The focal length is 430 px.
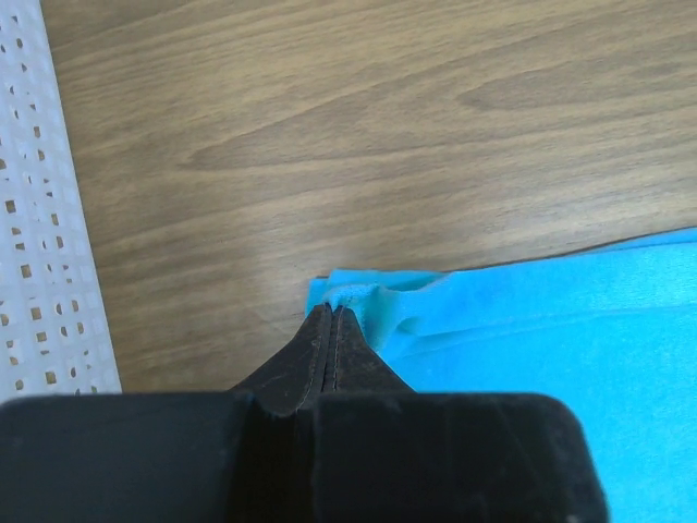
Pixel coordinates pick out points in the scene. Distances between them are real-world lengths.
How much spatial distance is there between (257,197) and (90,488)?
0.162 m

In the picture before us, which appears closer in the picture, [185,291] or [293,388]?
[293,388]

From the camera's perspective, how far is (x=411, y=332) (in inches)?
6.95

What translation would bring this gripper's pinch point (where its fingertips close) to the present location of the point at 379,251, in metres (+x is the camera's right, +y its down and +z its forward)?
(0.018, -0.023, 0.032)

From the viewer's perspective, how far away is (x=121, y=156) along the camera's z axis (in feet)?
0.610

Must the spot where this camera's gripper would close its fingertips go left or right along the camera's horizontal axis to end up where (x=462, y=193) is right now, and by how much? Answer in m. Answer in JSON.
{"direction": "right", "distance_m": 0.052}

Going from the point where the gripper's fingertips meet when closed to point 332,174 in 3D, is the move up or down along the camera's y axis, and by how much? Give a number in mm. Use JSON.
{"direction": "up", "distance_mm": 56}

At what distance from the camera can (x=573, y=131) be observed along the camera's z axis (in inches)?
6.92

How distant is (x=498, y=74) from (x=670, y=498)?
19.2 centimetres

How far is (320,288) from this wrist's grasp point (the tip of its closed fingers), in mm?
34

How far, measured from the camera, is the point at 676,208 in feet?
0.572

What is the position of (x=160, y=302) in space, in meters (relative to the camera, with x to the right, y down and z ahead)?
(-0.084, 0.015, 0.187)

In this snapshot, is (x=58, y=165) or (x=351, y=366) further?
(x=58, y=165)

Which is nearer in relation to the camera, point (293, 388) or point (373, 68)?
point (293, 388)

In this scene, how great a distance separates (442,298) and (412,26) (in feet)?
0.375

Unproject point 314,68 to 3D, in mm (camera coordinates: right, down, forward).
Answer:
(-16, -85, 180)

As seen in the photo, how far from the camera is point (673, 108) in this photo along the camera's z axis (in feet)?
0.568

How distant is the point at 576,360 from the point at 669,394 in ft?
0.135

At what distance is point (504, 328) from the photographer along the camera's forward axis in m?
0.177

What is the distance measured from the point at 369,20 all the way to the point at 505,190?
92 mm

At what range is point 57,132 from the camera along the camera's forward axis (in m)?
0.169

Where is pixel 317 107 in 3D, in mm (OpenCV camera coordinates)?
(-14, -68, 181)

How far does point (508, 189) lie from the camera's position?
178mm

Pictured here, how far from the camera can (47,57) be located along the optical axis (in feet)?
0.563

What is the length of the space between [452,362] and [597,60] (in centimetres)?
13.9
